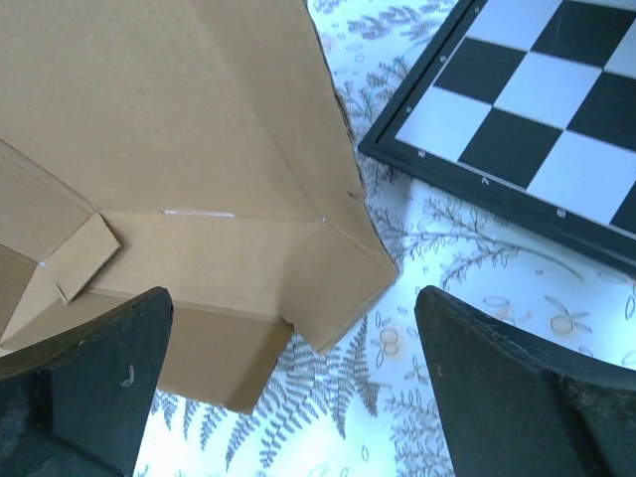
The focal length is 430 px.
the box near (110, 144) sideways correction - left: 10.1 cm
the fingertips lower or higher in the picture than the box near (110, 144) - lower
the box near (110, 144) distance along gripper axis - 11.2 cm
